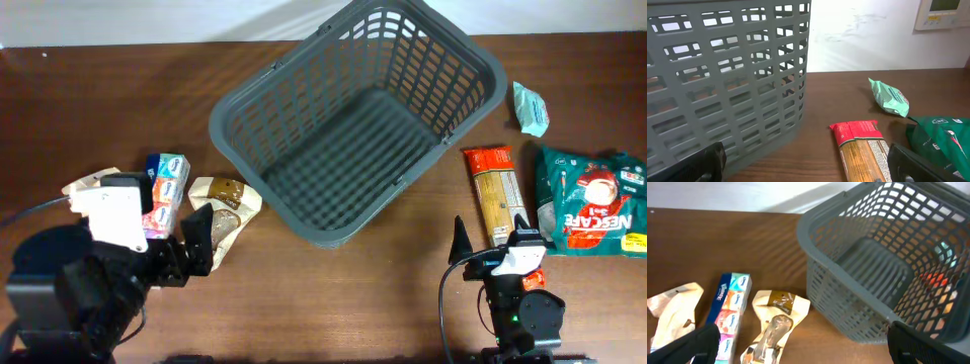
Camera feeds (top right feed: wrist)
How much further along its pointing direction must the tool tip go to reach the level of the spaghetti packet at pixel (x=866, y=148)? [meters]
0.124

The small green packet at pixel (x=889, y=97) closer than 0.6 meters to the fingertips?
yes

to reach the spaghetti packet at pixel (x=866, y=148) do the jaws go right?
yes

